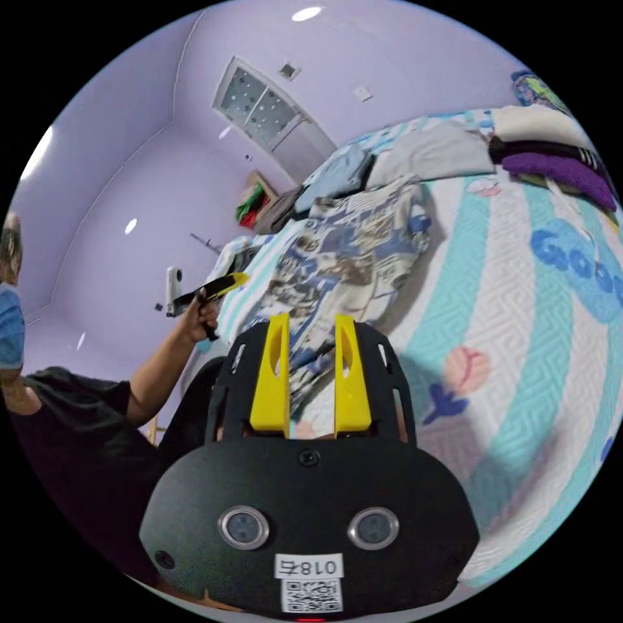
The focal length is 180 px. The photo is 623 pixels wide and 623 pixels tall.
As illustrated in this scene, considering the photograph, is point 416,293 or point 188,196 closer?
point 416,293

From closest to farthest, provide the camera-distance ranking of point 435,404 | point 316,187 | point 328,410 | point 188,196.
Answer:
point 435,404 < point 328,410 < point 316,187 < point 188,196

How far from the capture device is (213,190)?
1986 millimetres

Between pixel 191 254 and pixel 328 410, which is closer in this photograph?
pixel 328 410

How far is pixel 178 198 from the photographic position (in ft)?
5.748

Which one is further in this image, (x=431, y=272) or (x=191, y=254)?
(x=191, y=254)

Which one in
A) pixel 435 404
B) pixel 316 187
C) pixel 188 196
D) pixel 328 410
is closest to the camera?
pixel 435 404

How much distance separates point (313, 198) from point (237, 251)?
40.4cm

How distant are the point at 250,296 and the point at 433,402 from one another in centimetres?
58.5

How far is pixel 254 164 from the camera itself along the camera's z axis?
1.844 m

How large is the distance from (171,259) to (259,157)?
1742mm

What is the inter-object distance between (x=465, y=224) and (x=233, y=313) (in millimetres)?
683

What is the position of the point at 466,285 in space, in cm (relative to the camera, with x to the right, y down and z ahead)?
(19.4, -4.1, 18.2)

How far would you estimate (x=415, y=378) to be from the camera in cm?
17.7

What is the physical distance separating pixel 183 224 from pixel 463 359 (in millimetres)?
2888

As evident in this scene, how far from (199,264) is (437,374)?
2771 mm

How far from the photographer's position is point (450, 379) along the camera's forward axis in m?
0.151

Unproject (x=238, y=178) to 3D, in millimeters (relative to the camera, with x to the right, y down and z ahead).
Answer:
(-1093, -2034, 2111)

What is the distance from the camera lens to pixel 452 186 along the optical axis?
25.8 cm

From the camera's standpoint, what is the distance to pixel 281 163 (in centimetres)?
168.1

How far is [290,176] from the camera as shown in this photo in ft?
6.030

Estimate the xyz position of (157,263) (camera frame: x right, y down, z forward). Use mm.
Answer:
(-2064, -722, 1853)

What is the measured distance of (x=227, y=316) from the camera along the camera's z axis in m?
0.641
